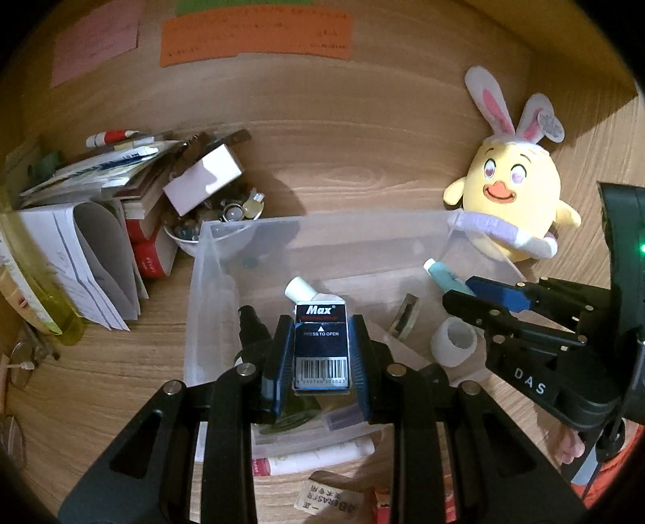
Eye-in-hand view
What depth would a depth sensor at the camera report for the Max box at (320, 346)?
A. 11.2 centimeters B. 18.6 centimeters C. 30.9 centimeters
A. 11.2 centimeters
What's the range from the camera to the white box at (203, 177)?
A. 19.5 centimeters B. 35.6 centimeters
A. 19.5 centimeters
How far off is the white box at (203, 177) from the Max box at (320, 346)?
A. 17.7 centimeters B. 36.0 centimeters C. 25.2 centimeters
A. 17.7 centimeters
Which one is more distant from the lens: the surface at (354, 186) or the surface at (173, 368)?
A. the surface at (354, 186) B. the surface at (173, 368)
A. the surface at (354, 186)
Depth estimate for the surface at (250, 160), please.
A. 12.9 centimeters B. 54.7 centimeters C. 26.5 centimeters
C. 26.5 centimeters
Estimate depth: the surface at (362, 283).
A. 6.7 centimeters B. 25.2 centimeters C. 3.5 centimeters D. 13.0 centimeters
B. 25.2 centimeters
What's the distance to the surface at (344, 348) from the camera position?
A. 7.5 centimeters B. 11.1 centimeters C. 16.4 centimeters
B. 11.1 centimeters
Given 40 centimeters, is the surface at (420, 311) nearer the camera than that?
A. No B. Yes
B. Yes
